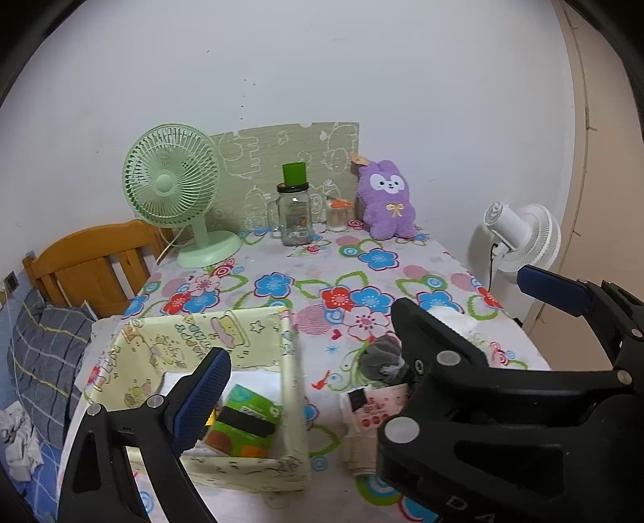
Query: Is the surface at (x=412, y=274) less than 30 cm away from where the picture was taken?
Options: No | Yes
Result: No
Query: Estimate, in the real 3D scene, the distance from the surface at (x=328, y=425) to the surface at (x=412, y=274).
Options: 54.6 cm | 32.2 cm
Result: 32.2 cm
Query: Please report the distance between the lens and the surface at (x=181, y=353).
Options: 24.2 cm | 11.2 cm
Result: 24.2 cm
